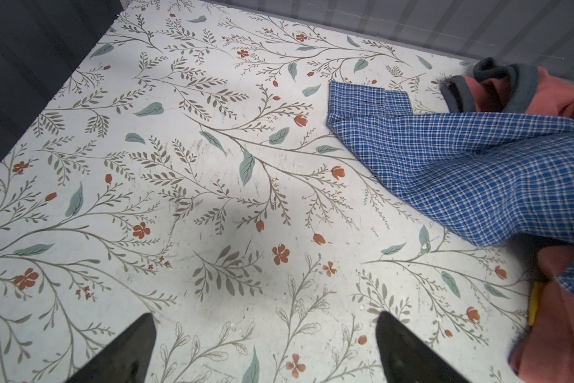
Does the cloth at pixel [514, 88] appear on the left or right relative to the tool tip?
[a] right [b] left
a
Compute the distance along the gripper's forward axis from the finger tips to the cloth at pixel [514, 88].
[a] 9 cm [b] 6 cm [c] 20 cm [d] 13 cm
c
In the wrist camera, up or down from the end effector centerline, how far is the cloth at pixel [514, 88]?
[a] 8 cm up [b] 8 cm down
a
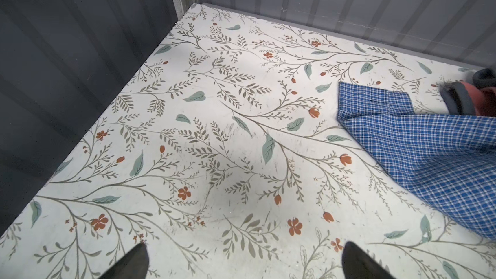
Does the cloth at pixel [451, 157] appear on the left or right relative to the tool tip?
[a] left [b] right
b
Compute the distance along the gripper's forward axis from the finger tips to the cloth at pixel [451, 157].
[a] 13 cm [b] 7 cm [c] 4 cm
a
